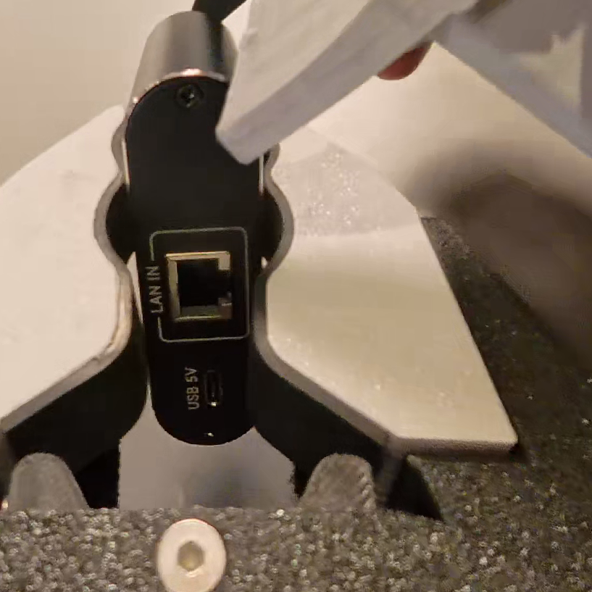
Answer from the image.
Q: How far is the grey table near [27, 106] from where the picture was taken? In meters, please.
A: 0.245 meters
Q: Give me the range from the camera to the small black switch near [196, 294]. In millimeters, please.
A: 102 millimeters
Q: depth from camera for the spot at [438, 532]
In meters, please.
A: 0.061 meters
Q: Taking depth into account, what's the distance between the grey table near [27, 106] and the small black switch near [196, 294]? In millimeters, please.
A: 200 millimeters
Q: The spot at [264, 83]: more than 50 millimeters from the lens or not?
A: Yes
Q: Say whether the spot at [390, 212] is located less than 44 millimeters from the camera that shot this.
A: No
